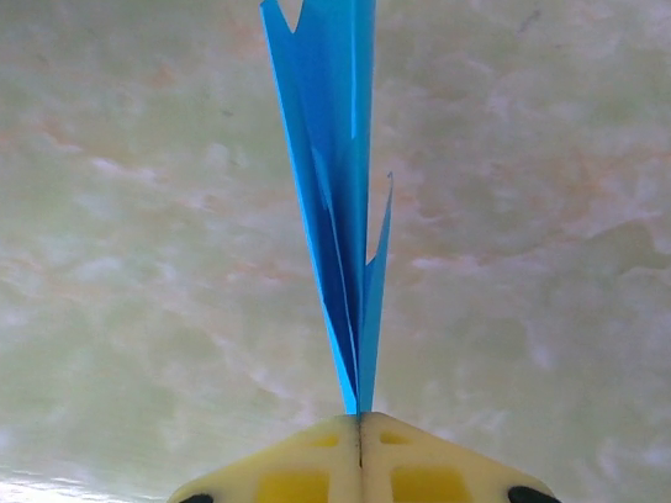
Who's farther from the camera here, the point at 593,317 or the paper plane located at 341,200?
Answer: point at 593,317
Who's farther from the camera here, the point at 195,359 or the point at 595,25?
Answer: point at 595,25
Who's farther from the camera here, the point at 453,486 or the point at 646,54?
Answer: point at 646,54
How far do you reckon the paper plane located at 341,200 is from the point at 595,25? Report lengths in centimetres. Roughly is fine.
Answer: 26
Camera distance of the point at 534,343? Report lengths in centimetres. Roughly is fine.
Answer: 25
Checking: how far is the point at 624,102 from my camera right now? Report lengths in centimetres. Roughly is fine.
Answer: 27
